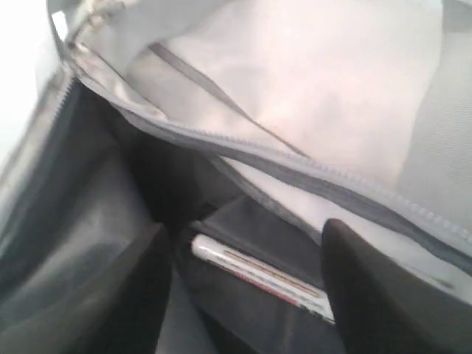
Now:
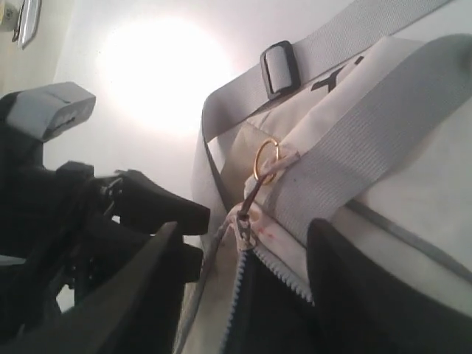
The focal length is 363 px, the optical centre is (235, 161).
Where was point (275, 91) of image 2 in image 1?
out of view
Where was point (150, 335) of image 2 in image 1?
on the gripper
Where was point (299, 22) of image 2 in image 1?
out of view
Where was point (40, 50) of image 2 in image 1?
out of view
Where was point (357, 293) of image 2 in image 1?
on the gripper
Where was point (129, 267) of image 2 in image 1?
on the gripper
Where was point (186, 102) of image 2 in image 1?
out of view
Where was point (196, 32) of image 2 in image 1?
out of view
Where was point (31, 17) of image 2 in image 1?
out of view
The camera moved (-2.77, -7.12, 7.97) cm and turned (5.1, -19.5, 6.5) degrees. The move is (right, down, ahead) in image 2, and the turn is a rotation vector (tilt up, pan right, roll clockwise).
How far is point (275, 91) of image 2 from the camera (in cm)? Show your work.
Match in image 1: out of view, so can't triangulate
Depth ≈ 29.3 cm
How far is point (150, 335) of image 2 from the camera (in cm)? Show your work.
Match in image 1: it moves with the camera, so can't triangulate
Depth ≈ 8.2 cm
